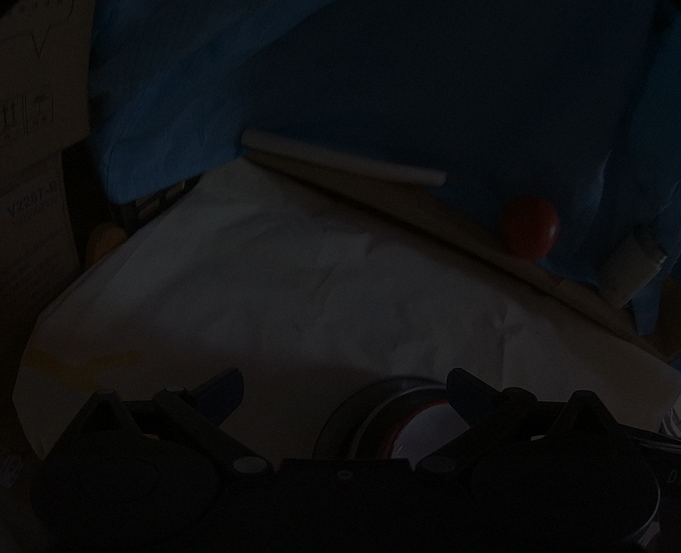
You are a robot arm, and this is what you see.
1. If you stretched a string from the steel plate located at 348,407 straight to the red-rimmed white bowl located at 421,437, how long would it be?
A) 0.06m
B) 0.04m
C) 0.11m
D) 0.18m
A)
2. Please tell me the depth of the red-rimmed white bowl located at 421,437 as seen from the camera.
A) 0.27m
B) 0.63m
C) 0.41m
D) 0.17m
D)
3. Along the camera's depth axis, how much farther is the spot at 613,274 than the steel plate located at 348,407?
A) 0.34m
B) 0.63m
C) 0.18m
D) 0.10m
D)
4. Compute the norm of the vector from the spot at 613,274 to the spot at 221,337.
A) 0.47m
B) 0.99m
A)
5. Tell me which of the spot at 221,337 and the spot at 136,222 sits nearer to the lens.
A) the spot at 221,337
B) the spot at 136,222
A)
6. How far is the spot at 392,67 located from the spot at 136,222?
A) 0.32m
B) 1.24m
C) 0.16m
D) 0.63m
A)
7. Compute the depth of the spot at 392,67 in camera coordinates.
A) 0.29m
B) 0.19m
A)
